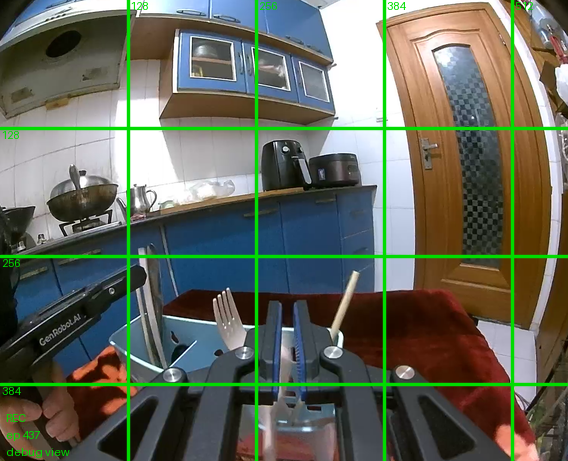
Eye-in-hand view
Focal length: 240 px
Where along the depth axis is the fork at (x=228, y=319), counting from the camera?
Somewhere near 0.147 m.
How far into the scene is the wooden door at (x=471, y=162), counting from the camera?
Maybe 0.917 m.
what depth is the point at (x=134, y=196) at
That's 0.913 m.
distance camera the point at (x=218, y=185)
Around 1.032 m.
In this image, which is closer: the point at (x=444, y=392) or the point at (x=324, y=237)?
That would be the point at (x=444, y=392).
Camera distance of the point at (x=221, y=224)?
It's about 0.786 m away.
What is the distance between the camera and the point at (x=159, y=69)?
0.985 m or so.
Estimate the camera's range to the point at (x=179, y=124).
Depth: 1.117 m.
